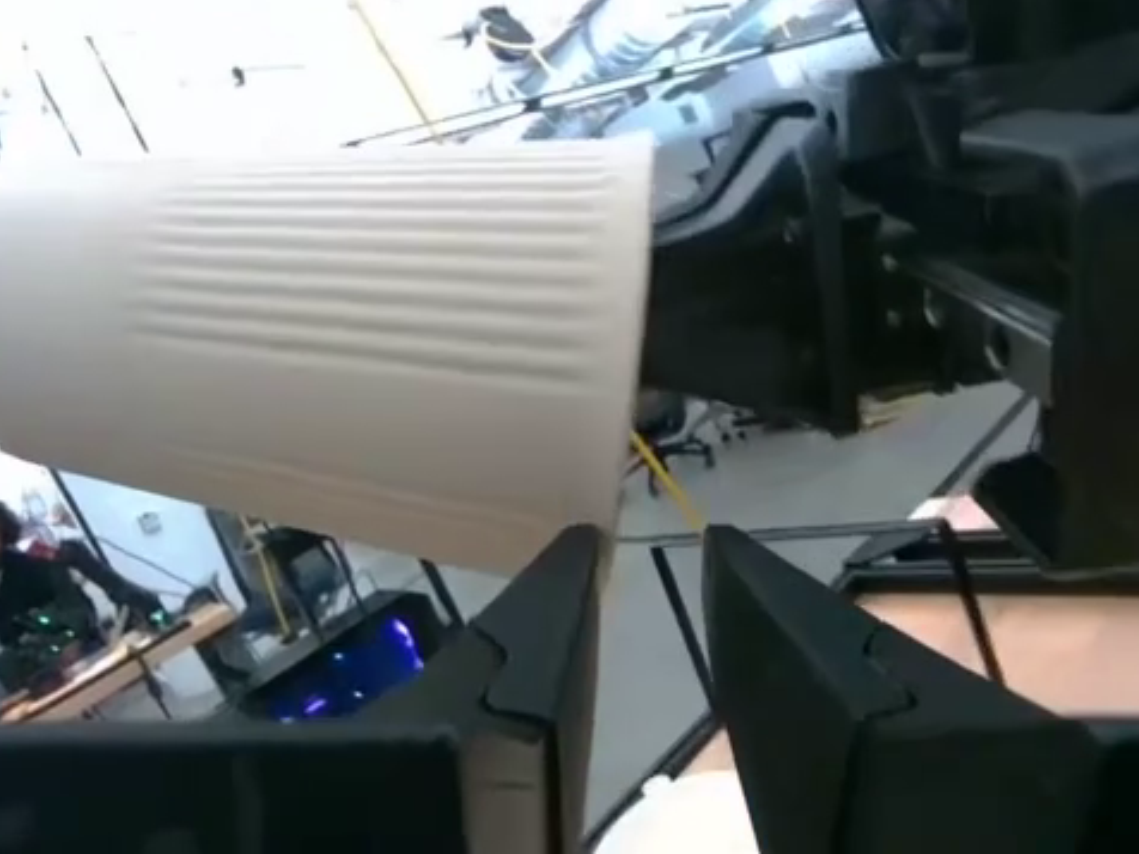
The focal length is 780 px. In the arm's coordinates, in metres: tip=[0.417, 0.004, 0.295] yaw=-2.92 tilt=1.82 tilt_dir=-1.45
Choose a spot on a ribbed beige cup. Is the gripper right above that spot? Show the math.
Ribbed beige cup: pixel (290, 352)
Spot straight below the gripper: (654, 565)
Offset right in the picture ≈ -0.037 m
Offset up in the picture ≈ 0.007 m
Picture right, in the arm's axes = (cos(yaw), sin(yaw)) = (cos(-2.92), sin(-2.92)) = (-0.976, -0.220)
Picture up, in the arm's axes = (-sin(yaw), cos(yaw)) = (0.220, -0.976)
Move = offset right · picture right + offset up · picture up = -0.037 · (-0.976, -0.220) + 0.007 · (0.220, -0.976) = (0.038, 0.001) m
Goal = tip + move = (0.417, 0.004) + (0.038, 0.001) = (0.455, 0.005) m
Distance to move = √(0.038² + 0.001²) = 0.038 m
Lined up (within 0.02 m)? 0.038 ≥ 0.02, so no
